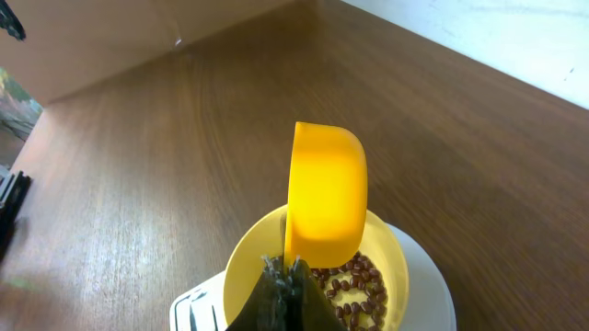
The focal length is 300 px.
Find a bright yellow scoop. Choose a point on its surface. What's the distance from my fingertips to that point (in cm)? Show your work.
Where the fingertips would meet: at (291, 274), depth ≈ 9.5 cm
Bright yellow scoop: at (328, 187), depth ≈ 10.8 cm
Ahead = object depth - fingertip depth = 10.8 - 9.5 = 1.3 cm
Right of the fingertips ≈ 1.3 cm
Down from the fingertips ≈ -2.7 cm
Total distance = sqrt(ahead^2 + right^2 + down^2) = sqrt(1.3^2 + 1.3^2 + (-2.7)^2) = 3.3 cm
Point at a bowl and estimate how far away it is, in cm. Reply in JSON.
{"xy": [260, 243], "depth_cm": 23.2}
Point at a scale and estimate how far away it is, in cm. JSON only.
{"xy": [197, 313], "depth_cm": 26.0}
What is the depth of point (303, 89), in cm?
50.6
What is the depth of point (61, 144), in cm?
59.6
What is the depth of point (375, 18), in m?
0.629
